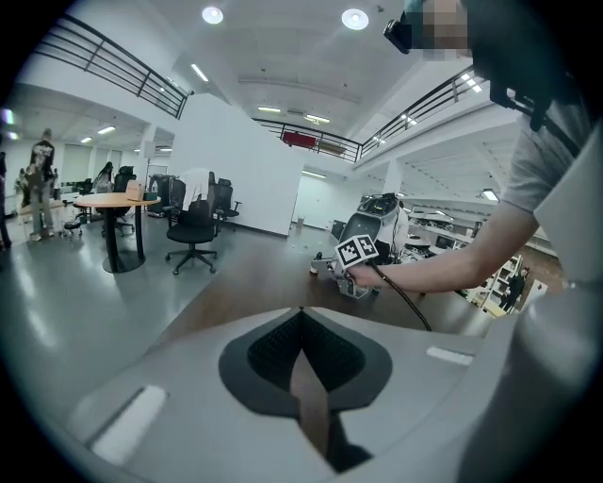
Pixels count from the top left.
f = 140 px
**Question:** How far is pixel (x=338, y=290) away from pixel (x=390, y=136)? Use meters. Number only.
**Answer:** 4.578

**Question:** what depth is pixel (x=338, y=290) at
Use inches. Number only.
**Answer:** 15.9

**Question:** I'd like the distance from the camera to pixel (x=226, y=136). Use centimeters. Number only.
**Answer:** 284.3

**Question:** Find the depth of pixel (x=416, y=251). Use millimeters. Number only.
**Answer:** 1706

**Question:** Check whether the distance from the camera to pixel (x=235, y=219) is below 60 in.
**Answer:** No.

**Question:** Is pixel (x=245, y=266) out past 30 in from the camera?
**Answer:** No.

